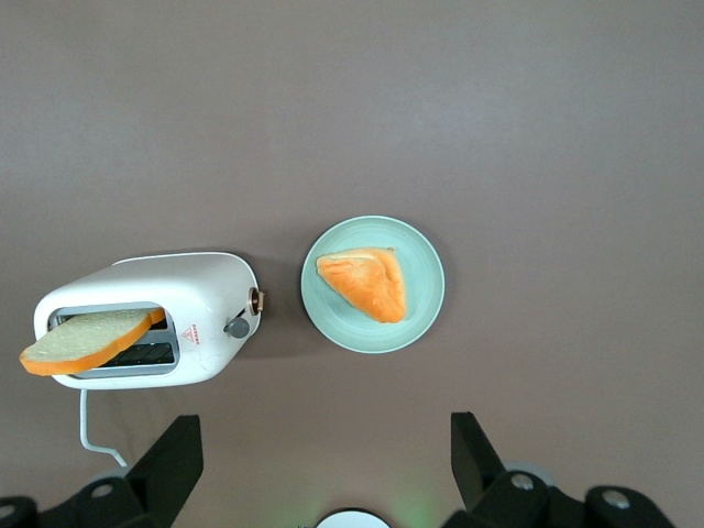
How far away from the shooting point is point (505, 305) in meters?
0.610

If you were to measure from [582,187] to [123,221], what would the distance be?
0.645 metres

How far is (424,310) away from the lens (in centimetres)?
60.4

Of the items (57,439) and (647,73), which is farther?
(57,439)

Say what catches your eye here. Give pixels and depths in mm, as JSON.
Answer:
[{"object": "button", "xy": [237, 327], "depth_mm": 481}]

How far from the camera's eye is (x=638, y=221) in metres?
0.575

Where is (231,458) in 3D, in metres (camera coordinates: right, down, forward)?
(-0.206, 0.318, 0.692)

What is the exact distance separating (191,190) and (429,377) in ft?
1.451

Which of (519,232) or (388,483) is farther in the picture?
(388,483)

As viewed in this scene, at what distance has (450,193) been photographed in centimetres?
57.9

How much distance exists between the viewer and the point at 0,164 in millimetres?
601

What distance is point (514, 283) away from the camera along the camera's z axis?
60.3 cm

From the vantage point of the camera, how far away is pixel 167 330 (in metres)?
0.474

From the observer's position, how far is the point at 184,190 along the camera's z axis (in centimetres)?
59.6

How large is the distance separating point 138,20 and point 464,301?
0.583 metres

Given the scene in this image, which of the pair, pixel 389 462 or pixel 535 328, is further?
pixel 389 462

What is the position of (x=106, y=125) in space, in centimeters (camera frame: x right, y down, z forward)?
(-34.7, -19.3, 58.1)

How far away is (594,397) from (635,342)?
0.102 m
